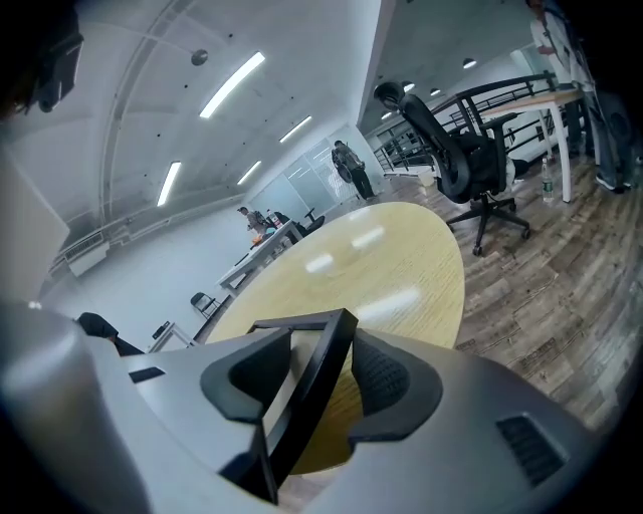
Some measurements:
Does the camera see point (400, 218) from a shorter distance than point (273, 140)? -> Yes.
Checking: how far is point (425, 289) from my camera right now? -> 11.3 centimeters.
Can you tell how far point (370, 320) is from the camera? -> 12.3 centimeters.
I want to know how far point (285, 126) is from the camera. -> 437.4 centimeters.
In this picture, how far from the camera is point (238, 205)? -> 594.6 centimeters.
